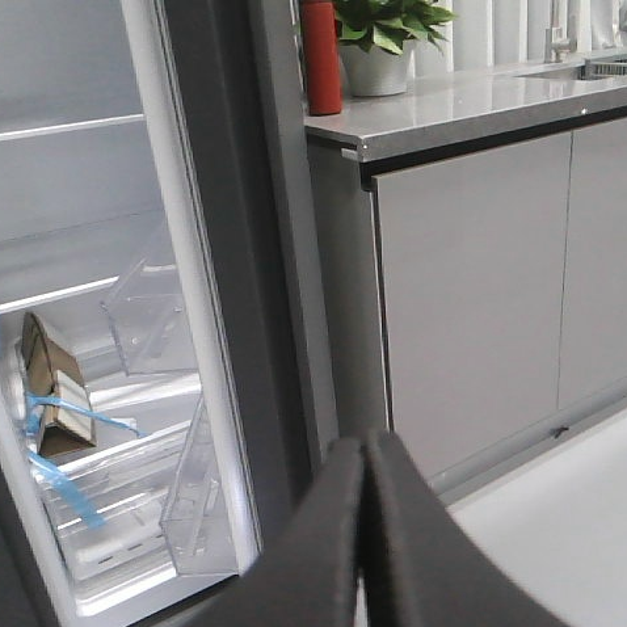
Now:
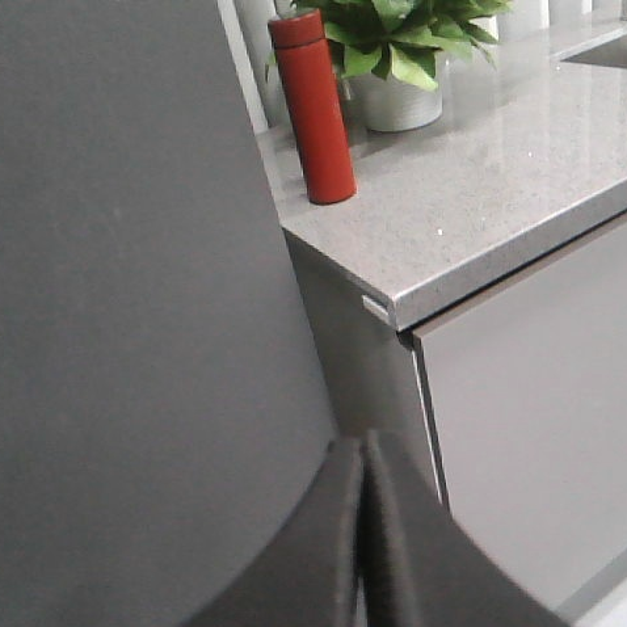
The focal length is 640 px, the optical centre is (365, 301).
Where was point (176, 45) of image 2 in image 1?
out of view
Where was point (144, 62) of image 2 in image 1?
out of view
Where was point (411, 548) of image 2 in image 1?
on the gripper
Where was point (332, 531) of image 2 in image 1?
on the gripper
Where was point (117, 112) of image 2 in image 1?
out of view
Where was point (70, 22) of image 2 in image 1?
out of view
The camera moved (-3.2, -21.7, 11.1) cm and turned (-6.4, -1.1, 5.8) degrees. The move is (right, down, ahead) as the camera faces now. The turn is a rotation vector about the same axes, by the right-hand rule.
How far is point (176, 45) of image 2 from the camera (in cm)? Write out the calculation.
Match in image 1: out of view, so can't triangulate
Depth ≈ 45.6 cm
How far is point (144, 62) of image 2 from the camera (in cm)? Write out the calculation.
Match in image 1: out of view, so can't triangulate
Depth ≈ 44.7 cm
